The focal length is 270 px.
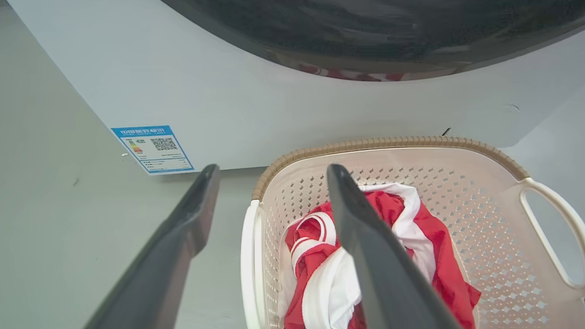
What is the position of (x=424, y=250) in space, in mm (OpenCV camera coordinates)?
(159, 105, 335)

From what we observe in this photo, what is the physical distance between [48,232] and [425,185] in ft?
1.82

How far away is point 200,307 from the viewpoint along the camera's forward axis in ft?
1.13

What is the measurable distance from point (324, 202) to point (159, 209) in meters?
0.26

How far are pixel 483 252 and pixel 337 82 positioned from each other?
269 millimetres

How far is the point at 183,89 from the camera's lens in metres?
0.27

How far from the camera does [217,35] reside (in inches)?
7.95

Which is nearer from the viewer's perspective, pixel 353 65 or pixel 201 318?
pixel 353 65

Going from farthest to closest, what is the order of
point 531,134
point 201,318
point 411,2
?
point 531,134 → point 201,318 → point 411,2

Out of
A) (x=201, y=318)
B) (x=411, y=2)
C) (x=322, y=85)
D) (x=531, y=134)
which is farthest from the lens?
(x=531, y=134)

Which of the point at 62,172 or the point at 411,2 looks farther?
the point at 62,172

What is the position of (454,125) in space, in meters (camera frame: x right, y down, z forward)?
(0.219, -0.053, 0.378)

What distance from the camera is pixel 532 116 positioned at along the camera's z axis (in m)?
0.39

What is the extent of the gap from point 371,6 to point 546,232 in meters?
0.46

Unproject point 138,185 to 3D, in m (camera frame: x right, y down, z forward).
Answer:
(-0.259, 0.036, 0.434)

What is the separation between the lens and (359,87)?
29.2cm

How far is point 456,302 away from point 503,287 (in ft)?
0.23

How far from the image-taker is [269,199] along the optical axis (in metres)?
0.28

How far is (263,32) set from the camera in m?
0.20

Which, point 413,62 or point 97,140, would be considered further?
point 97,140

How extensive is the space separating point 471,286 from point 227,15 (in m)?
0.40

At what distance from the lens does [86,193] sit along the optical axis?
41.9 cm

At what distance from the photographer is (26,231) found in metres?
0.38
